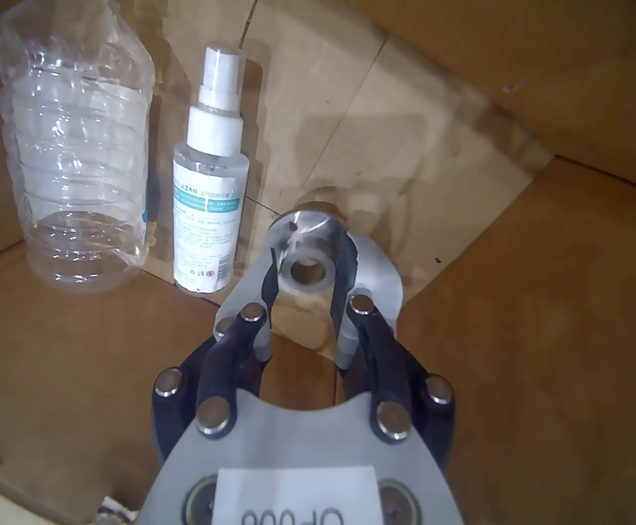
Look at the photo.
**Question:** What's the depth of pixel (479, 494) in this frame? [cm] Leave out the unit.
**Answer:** 7.6

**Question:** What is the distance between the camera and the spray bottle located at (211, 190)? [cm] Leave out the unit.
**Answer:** 12.3

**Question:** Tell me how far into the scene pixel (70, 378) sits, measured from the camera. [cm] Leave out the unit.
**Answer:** 12.9

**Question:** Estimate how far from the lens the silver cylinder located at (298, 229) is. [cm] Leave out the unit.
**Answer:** 12.9

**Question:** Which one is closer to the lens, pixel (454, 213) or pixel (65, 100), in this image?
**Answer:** pixel (65, 100)

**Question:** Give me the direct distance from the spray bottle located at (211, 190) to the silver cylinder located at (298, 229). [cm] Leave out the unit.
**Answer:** 4.9

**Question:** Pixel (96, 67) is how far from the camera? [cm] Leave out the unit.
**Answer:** 9.6

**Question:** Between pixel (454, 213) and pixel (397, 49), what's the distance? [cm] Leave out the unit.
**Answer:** 9.0

